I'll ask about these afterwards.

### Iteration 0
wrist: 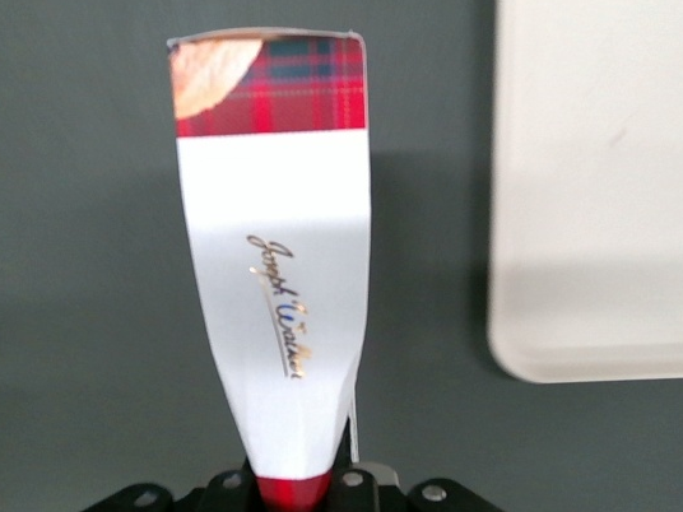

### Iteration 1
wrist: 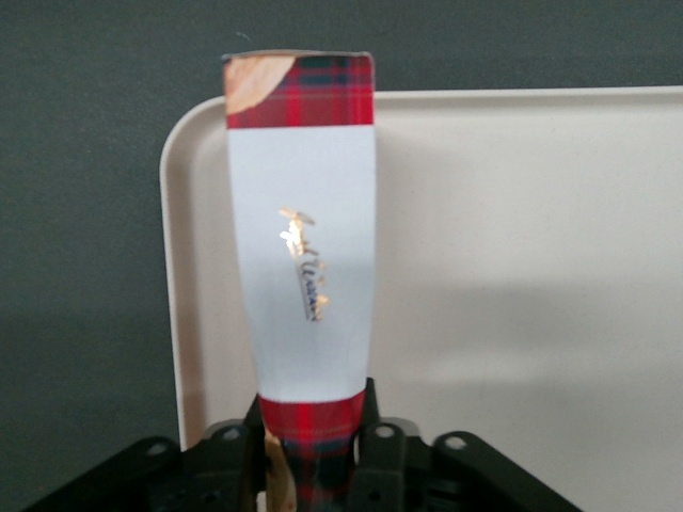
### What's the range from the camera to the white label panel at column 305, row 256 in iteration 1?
0.104 m

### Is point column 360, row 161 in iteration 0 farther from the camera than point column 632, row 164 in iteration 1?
no

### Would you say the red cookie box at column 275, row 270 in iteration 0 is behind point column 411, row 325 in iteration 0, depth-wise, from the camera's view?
no

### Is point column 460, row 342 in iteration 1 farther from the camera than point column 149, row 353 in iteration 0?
no

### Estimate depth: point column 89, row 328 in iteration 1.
0.194 m

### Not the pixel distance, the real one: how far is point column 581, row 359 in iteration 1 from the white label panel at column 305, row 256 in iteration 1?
0.168 m

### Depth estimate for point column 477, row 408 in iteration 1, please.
0.204 m

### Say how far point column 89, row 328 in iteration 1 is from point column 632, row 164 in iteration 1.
0.268 m

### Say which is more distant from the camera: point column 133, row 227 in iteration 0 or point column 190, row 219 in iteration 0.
point column 133, row 227 in iteration 0

